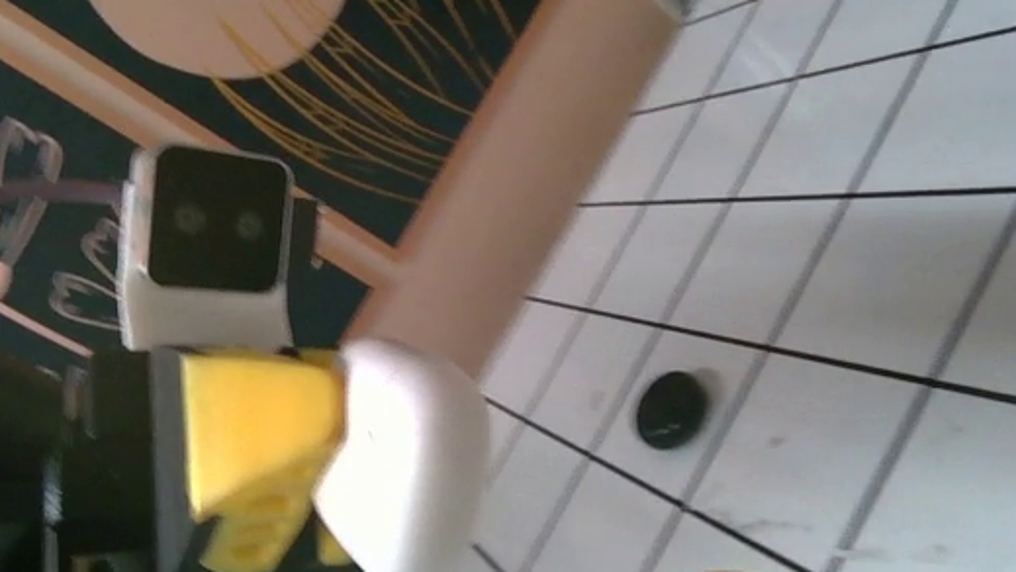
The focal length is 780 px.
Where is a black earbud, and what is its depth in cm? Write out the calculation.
Position in the image: (672, 408)
Opposite edges: (643, 440), (700, 383)
Apparent span = √((700 - 643)² + (440 - 383)²) = 81 px
Actual span ≈ 4.7 cm
Depth = focal length · actual span / apparent span = 780 · 4.7 / 81 = 45.3 cm
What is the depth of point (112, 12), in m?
0.645
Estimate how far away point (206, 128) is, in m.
0.682
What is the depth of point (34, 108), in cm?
63.2
